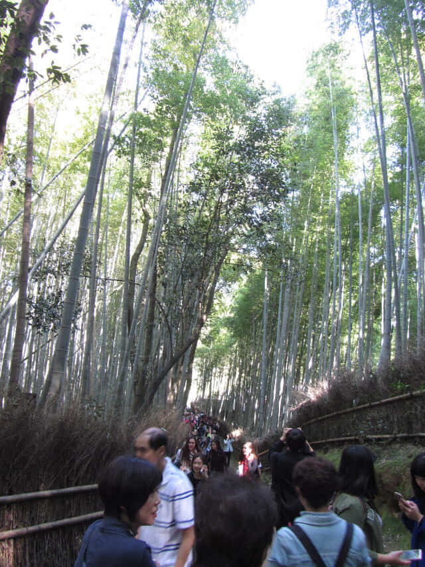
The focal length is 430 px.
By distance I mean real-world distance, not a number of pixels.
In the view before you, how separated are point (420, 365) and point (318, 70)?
747 cm

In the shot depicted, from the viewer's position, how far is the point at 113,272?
12719 millimetres

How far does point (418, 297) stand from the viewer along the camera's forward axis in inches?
253

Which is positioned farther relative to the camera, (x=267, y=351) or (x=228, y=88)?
(x=267, y=351)

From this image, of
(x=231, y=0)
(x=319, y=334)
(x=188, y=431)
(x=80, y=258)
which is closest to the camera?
(x=80, y=258)

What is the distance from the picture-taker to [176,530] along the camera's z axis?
1.53 metres

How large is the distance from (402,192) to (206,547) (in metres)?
9.92

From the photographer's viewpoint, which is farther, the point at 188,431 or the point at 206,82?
the point at 206,82

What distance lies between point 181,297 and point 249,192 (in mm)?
2071

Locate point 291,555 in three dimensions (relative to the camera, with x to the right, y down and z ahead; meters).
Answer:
(0.21, 0.71, 1.14)

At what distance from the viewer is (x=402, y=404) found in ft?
15.1

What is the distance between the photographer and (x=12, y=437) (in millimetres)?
2334

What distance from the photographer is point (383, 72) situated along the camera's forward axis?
764 cm

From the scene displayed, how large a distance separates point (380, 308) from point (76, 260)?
467 inches

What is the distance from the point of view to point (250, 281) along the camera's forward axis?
1277cm

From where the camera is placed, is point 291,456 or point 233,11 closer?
point 291,456

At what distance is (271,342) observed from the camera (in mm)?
14289

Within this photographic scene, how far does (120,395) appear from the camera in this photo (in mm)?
5703

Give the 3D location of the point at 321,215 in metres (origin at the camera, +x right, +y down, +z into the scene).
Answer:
(2.63, -1.66, 10.51)

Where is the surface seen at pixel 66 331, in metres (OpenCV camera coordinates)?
(-1.13, 0.37, 3.36)

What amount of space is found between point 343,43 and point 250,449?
7.81m

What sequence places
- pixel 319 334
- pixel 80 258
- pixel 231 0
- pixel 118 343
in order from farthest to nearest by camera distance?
pixel 319 334
pixel 118 343
pixel 231 0
pixel 80 258

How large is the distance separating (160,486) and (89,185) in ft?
8.70
